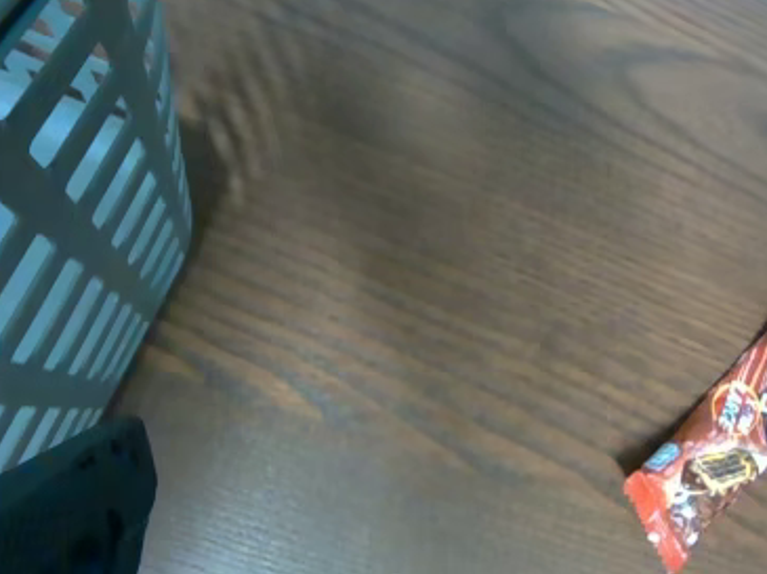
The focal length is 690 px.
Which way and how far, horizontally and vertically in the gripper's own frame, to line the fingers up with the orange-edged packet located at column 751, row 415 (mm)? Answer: You'd move 141 millimetres to the right and 174 millimetres down.
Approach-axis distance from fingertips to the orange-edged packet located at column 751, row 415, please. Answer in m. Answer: Something like 0.20 metres.
